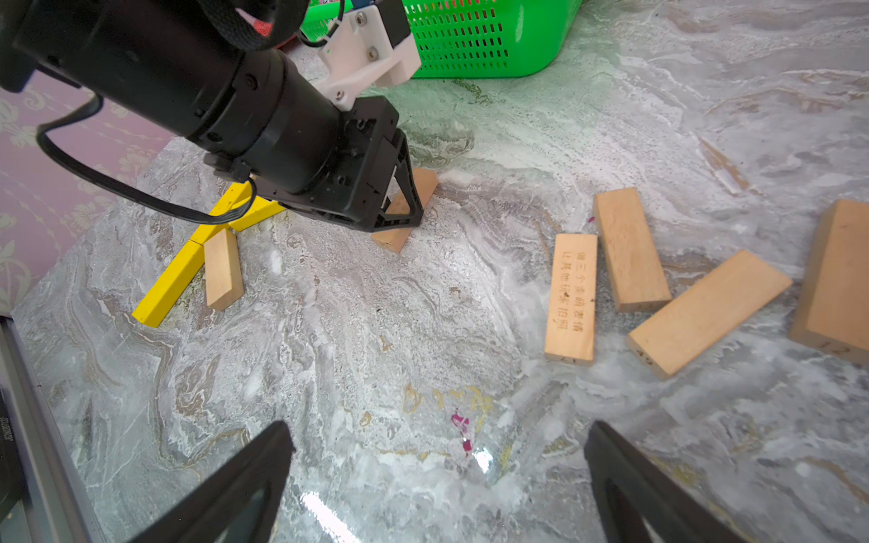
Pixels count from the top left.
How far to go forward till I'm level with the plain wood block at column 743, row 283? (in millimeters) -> That'd be 73 millimeters.
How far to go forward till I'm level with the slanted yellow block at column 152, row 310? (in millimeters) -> That'd be 198 millimeters.
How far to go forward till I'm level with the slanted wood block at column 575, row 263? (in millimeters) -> That'd be 109 millimeters.
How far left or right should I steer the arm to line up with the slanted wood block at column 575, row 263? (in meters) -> 0.086 meters right to line up with the slanted wood block at column 575, row 263.
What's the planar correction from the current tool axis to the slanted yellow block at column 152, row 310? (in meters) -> The alignment correction needed for the slanted yellow block at column 152, row 310 in the gripper's own frame is 0.295 meters left and 0.091 meters down.
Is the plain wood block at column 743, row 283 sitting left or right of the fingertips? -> That's right.
